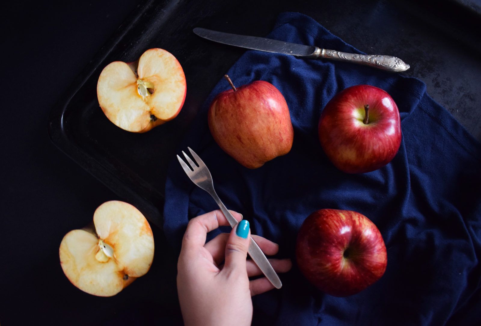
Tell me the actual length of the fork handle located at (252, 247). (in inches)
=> About 3.8 in
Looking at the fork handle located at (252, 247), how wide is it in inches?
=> About 0.4 in
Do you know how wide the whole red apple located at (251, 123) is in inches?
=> About 2.9 in
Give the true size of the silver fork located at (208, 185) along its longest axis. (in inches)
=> About 5.7 in
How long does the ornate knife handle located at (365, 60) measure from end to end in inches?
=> About 3.4 in
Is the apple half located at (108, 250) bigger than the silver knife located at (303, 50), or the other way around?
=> The silver knife
